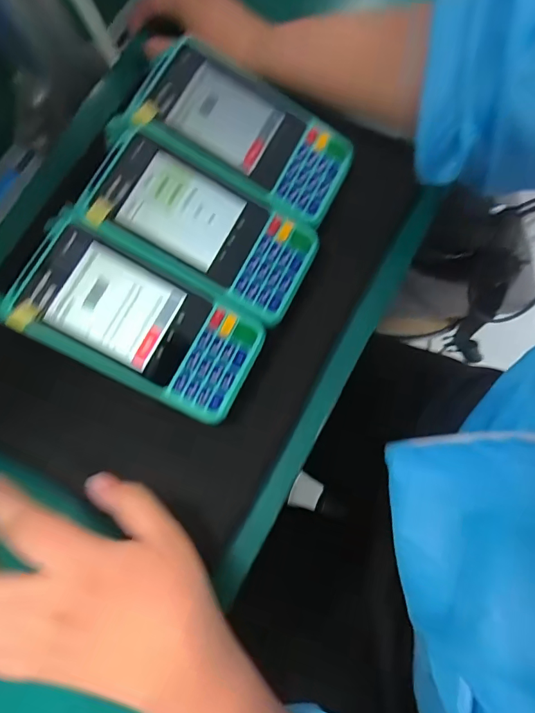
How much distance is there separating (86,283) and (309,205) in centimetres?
15.8

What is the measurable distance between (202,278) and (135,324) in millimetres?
52

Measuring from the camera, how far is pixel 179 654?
8.30 inches

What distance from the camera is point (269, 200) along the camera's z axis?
306 millimetres

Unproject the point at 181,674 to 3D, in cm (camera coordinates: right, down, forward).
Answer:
(-4.0, 14.9, 20.7)

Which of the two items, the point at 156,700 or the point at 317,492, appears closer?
the point at 156,700

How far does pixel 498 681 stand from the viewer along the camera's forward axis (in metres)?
0.152

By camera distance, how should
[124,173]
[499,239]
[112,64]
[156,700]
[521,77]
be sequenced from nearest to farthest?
[156,700], [521,77], [124,173], [112,64], [499,239]

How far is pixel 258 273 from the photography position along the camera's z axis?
29.5cm

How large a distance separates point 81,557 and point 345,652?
308mm

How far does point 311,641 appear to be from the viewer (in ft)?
1.358

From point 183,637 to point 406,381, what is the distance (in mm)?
335

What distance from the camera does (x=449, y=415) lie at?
0.453 metres

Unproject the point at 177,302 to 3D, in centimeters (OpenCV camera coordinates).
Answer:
(-5.7, -3.5, 28.2)

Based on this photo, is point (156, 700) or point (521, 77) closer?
point (156, 700)

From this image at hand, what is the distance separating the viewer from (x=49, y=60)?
1.073 ft

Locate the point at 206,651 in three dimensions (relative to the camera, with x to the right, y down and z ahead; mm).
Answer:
(-30, 144, 216)

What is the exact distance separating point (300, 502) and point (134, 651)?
36.6 centimetres

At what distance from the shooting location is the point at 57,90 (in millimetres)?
344

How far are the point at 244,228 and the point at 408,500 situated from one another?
0.642 ft

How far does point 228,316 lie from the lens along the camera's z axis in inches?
11.35

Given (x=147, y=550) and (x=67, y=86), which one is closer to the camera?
(x=147, y=550)

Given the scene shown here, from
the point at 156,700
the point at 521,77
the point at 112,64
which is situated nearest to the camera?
the point at 156,700
